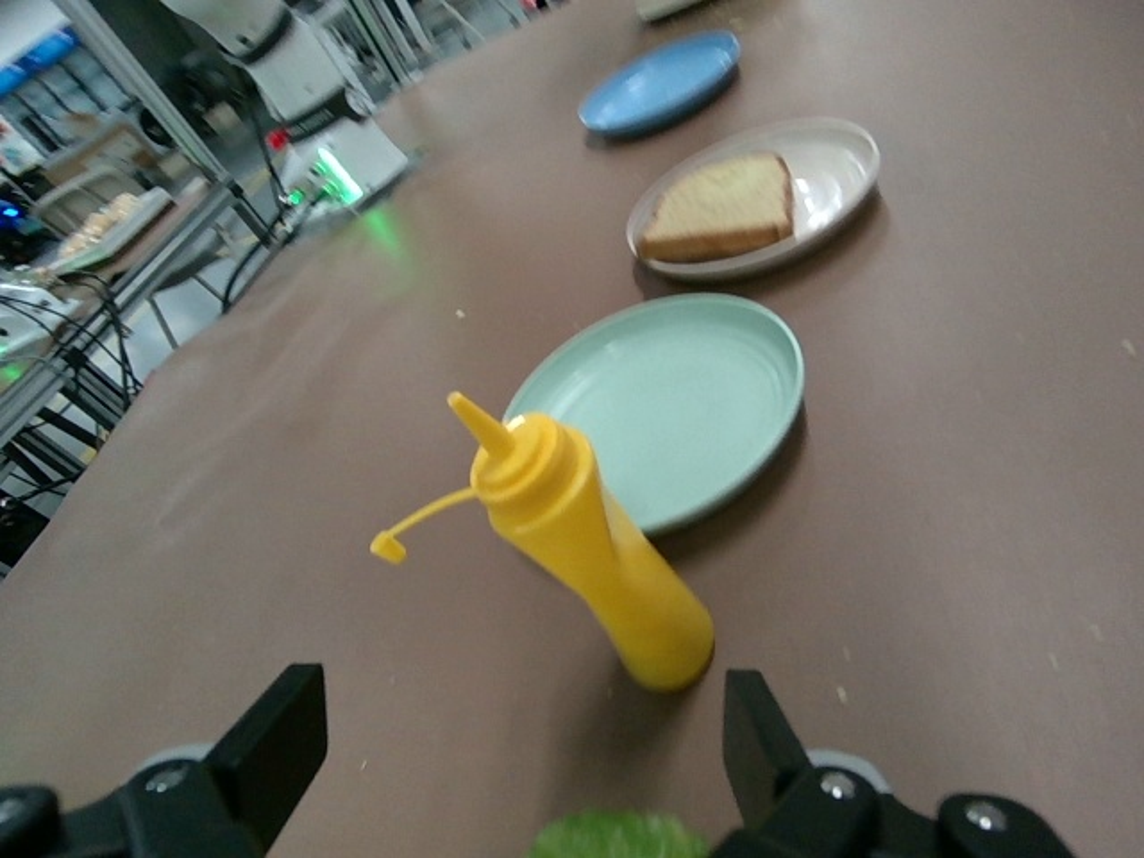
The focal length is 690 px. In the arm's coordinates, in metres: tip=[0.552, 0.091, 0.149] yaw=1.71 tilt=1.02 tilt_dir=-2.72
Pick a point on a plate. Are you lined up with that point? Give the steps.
Plate: pixel (681, 385)
Spot straight below the gripper: below the picture
Error right in the picture: about 0.023 m
Error up in the picture: about 0.271 m
Picture right, in the arm's axes = (cos(yaw), sin(yaw)) = (cos(1.71), sin(1.71)) = (-0.139, 0.990)
Picture up, in the arm's axes = (-sin(yaw), cos(yaw)) = (-0.990, -0.139)
Move = error right * picture right + error up * picture up = 0.023 * (-0.139, 0.990) + 0.271 * (-0.990, -0.139) = (-0.271, -0.015) m
Target = tip + move = (0.552, 0.091) + (-0.271, -0.015) = (0.281, 0.076) m
Distance to move = sqrt((-0.271)^2 + (-0.015)^2) = 0.271 m
Lined up (within 0.02 m)? 0.271 >= 0.02, so no
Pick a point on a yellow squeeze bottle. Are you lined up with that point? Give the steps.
Yellow squeeze bottle: pixel (533, 474)
Spot straight below the gripper: below the picture
Error right in the picture: about -0.005 m
Error up in the picture: about 0.076 m
Picture right, in the arm's axes = (cos(yaw), sin(yaw)) = (cos(1.71), sin(1.71)) = (-0.139, 0.990)
Picture up, in the arm's axes = (-sin(yaw), cos(yaw)) = (-0.990, -0.139)
Move = error right * picture right + error up * picture up = -0.005 * (-0.139, 0.990) + 0.076 * (-0.990, -0.139) = (-0.075, -0.016) m
Target = tip + move = (0.552, 0.091) + (-0.075, -0.016) = (0.477, 0.075) m
Distance to move = sqrt((-0.075)^2 + (-0.016)^2) = 0.077 m
Lined up (within 0.02 m)? 0.077 >= 0.02, so no
